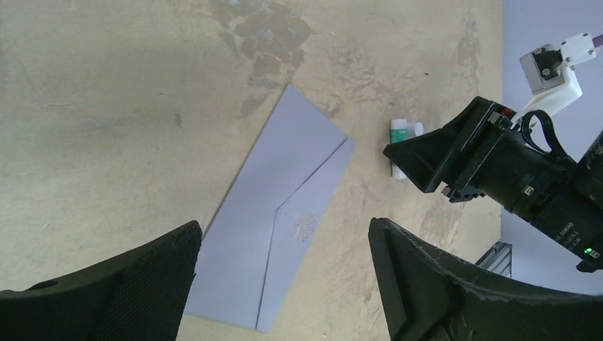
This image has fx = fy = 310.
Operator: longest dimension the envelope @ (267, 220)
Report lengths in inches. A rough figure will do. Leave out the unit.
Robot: 9
